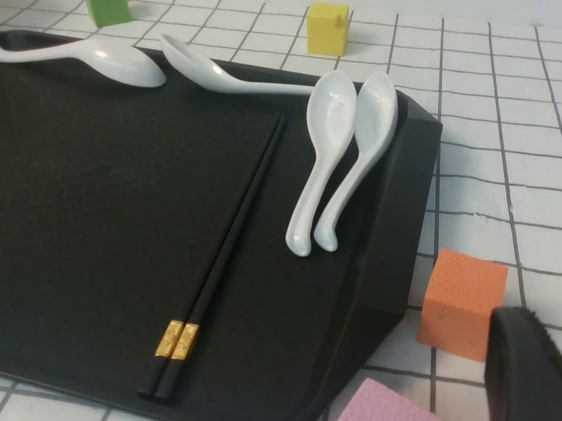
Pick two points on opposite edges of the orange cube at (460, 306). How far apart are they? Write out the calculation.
Real size ≈ 4.9 cm
Endpoints: (447, 351), (476, 258)
Size in the image = √((476 - 447)² + (351 - 258)²) = 97 px
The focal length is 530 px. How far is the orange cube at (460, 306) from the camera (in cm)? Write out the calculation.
Distance from the camera = focal length × real size / size in the image = 530 × 4.9 / 97 = 26.8 cm
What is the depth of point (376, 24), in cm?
57.0
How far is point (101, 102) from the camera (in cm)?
42.7
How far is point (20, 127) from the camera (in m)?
0.398
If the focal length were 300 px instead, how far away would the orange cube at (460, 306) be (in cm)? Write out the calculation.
Distance from the camera = focal length × real size / size in the image = 300 × 4.9 / 97 = 15.2 cm
